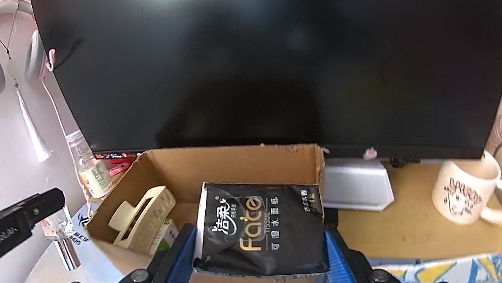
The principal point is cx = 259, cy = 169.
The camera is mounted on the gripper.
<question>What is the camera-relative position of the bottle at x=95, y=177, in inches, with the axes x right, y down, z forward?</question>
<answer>[-12.0, 0.8, 14.7]</answer>
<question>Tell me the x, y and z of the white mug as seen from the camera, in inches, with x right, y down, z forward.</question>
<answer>[10.3, 1.0, 8.7]</answer>
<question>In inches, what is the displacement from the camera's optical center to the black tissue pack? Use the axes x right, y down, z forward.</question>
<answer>[0.0, 1.2, 4.3]</answer>
